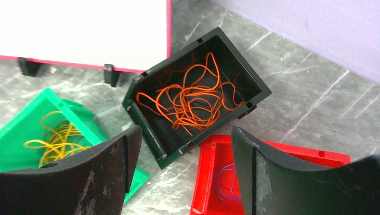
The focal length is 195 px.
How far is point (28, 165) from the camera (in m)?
0.29
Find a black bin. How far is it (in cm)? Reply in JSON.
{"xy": [148, 127], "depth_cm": 27.9}
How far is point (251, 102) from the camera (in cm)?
24.9
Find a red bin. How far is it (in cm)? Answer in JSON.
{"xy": [295, 150], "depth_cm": 23.5}
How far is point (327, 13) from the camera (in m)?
0.28
